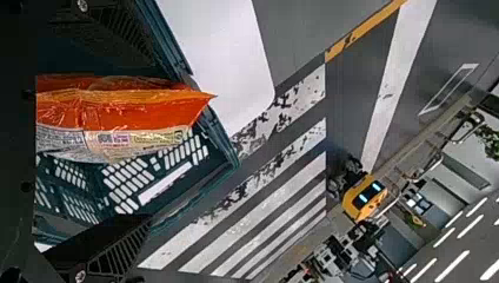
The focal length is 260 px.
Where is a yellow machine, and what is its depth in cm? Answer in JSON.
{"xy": [364, 196], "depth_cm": 376.6}
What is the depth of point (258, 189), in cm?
274.0
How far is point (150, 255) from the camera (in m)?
2.308
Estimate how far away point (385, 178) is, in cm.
638.9
